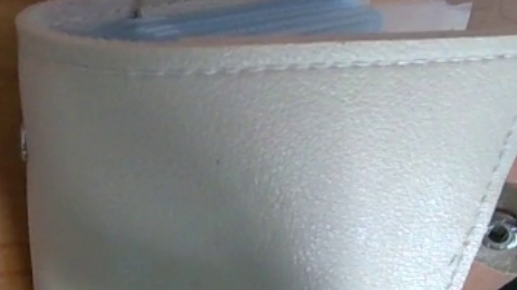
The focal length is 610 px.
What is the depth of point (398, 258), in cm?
9.8
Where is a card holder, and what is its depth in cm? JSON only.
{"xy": [243, 195], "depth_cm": 8.2}
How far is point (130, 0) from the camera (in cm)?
8.4
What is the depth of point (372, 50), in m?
0.08
